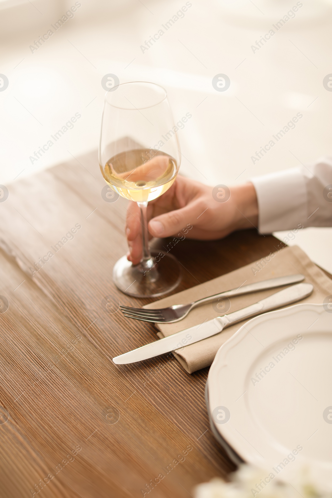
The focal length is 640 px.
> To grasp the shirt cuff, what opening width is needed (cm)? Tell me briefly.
Maybe 7.3 centimetres.
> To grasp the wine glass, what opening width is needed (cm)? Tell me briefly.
Maybe 7.1 centimetres.
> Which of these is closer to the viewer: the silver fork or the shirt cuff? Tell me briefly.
the silver fork
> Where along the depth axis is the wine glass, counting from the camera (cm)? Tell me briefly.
Depth: 60.7 centimetres.
